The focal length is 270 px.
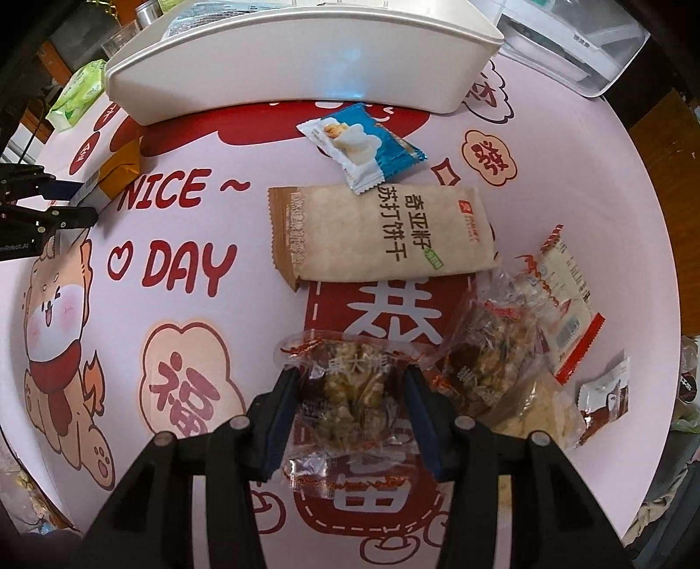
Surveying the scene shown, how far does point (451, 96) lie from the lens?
0.14m

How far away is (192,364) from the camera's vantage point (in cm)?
12.9

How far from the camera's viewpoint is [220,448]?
0.06 meters

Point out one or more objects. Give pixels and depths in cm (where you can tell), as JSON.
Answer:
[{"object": "small brown-and-white sachet", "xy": [606, 391]}, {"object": "red-trimmed packet", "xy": [564, 302], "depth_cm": 12.9}, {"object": "tan cracker pack", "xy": [380, 236], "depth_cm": 13.0}, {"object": "blue packet", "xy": [363, 147], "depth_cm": 13.0}, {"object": "tray", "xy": [302, 57]}, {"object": "bar", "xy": [118, 169]}]

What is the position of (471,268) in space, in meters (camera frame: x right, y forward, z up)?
(0.063, 0.129, 0.017)

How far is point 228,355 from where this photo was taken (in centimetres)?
13.1

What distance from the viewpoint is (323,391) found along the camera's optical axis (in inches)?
4.13

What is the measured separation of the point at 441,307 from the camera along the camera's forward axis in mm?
140

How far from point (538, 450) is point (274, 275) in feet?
0.46

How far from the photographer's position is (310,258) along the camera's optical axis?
0.416 feet

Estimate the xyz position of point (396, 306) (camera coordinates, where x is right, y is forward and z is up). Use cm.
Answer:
(2.4, 13.9, -0.3)

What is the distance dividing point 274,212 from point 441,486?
0.18 metres

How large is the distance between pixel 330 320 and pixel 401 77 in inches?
6.51

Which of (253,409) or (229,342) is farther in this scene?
(229,342)

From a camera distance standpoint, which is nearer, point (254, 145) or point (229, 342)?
point (229, 342)

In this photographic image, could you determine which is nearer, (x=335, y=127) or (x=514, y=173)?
(x=335, y=127)

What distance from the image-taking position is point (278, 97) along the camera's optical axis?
15.3 cm

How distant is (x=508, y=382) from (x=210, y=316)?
15.8 cm
